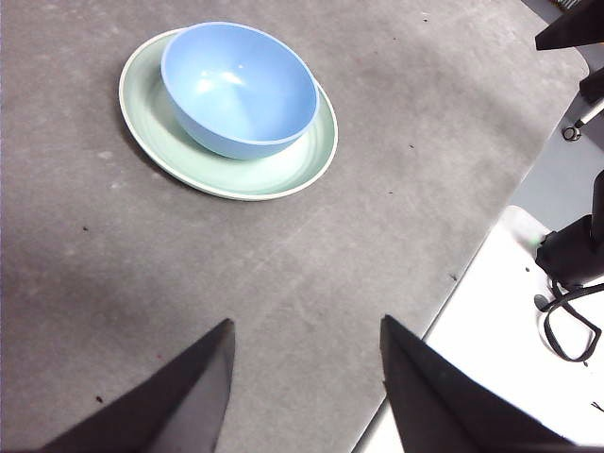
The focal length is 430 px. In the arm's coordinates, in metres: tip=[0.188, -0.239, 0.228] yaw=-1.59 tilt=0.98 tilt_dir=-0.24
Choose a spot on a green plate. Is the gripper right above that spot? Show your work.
Green plate: pixel (284, 174)
Where the gripper would land: (216, 437)
Error right in the image ≈ 0.036 m
Error up in the image ≈ 0.224 m
Image right, in the arm's axes = (cos(yaw), sin(yaw)) = (cos(-1.59), sin(-1.59)) = (-0.019, -1.000)
Image up, in the arm's axes = (-sin(yaw), cos(yaw)) = (1.000, -0.019)
Move = error right · image right + error up · image up = 0.036 · (-0.019, -1.000) + 0.224 · (1.000, -0.019) = (0.223, -0.040) m
Goal = tip + move = (0.188, -0.239) + (0.223, -0.040) = (0.411, -0.279) m
Distance to move = √(0.223² + (-0.040)²) = 0.227 m
Lined up (within 0.02 m)? 0.227 ≥ 0.02, so no
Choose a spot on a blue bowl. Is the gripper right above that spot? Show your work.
Blue bowl: pixel (243, 94)
Where the gripper would land: (216, 437)
Error right in the image ≈ -0.012 m, after correcting for the viewing angle (in raw pixels, the point is right of the landing spot)
Error up in the image ≈ 0.302 m
Image right, in the arm's axes = (cos(yaw), sin(yaw)) = (cos(-1.59), sin(-1.59)) = (-0.019, -1.000)
Image up, in the arm's axes = (-sin(yaw), cos(yaw)) = (1.000, -0.019)
Move = error right · image right + error up · image up = -0.012 · (-0.019, -1.000) + 0.302 · (1.000, -0.019) = (0.302, 0.006) m
Goal = tip + move = (0.188, -0.239) + (0.302, 0.006) = (0.490, -0.233) m
Distance to move = √(0.302² + 0.006²) = 0.302 m
Lined up (within 0.02 m)? 0.302 ≥ 0.02, so no
